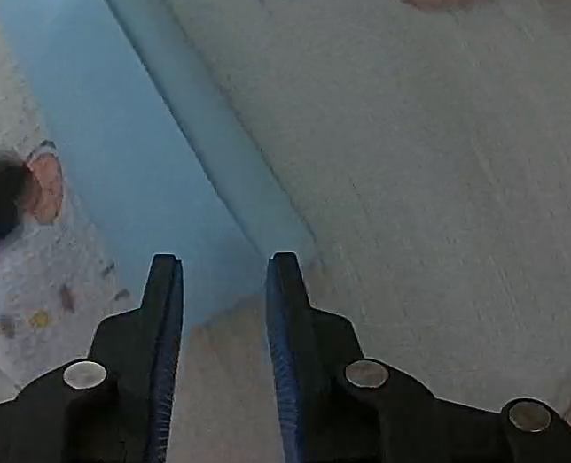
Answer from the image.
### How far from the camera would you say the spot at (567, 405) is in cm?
15.0

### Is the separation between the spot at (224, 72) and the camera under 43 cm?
Yes

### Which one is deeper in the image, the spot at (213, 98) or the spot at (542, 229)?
spot at (213, 98)

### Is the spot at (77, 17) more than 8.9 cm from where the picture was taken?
Yes

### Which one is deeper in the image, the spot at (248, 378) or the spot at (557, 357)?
spot at (248, 378)

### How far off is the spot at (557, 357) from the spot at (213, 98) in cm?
13.7

